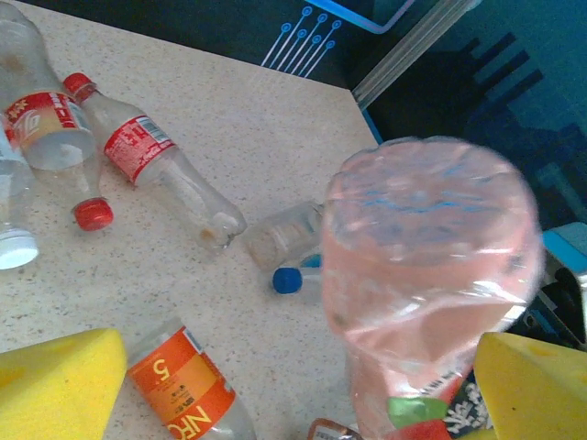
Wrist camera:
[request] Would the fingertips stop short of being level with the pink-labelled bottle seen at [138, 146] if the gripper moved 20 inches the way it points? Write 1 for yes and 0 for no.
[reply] 0
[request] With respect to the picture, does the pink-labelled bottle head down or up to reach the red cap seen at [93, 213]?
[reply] down
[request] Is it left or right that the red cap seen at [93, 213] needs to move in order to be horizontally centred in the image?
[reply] right
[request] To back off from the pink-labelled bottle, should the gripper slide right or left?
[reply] right
